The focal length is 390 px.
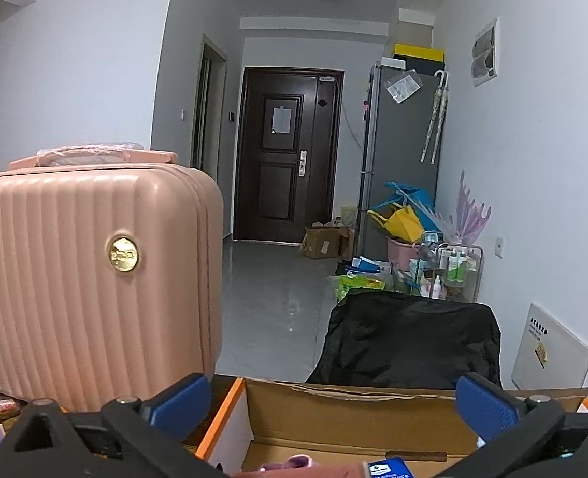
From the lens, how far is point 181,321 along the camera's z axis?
292 mm

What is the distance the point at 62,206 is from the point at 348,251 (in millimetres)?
3875

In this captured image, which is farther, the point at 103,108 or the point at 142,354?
the point at 103,108

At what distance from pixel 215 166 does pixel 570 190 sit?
3276mm

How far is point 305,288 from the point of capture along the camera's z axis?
3.224 meters

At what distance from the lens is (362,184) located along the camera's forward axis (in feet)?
9.516

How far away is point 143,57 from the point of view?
2299 mm

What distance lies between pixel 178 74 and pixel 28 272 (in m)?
2.802

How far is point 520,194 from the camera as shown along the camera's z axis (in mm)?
1433

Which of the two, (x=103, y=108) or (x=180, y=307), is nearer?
(x=180, y=307)

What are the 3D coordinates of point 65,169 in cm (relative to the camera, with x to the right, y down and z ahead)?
(-19.9, -6.5, 29.1)

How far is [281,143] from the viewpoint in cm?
455.9

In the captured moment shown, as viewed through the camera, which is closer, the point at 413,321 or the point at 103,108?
the point at 413,321

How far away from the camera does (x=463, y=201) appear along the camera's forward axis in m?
2.133

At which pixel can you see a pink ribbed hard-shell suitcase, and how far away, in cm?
(77,281), 27.5 cm

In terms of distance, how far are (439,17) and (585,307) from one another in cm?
291.2

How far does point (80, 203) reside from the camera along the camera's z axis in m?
0.264

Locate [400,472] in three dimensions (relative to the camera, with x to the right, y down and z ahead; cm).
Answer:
(7.9, 17.7, 24.9)
